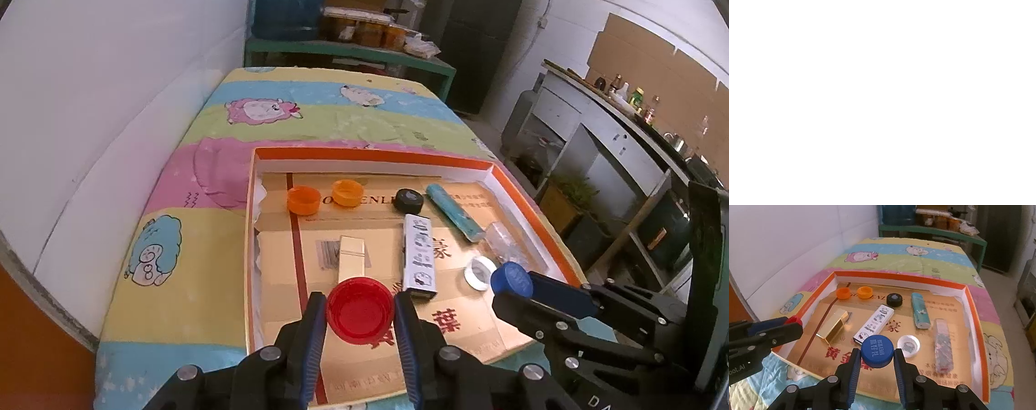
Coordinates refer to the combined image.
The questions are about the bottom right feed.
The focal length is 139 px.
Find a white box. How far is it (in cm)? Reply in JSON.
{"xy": [874, 324], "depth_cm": 20.8}
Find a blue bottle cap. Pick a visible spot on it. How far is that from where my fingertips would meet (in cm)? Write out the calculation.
Where the fingertips would meet: pixel (879, 354), depth ≈ 12.9 cm
Blue bottle cap: pixel (877, 350), depth ≈ 11.6 cm
Forward = object depth − fingertip depth = 11.6 − 12.9 = -1.3 cm
Right of the fingertips ≈ -0.2 cm
Down from the fingertips ≈ -0.7 cm
Straight-line distance = √(forward² + right² + down²) = √((-1.3)² + (-0.2)² + (-0.7)²) = 1.5 cm
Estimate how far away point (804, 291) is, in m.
0.32
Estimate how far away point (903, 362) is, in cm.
9.9
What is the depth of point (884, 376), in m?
0.17
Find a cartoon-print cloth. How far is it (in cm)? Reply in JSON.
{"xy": [903, 252], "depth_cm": 44.9}
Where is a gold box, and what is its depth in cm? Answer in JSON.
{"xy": [833, 329], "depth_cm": 20.5}
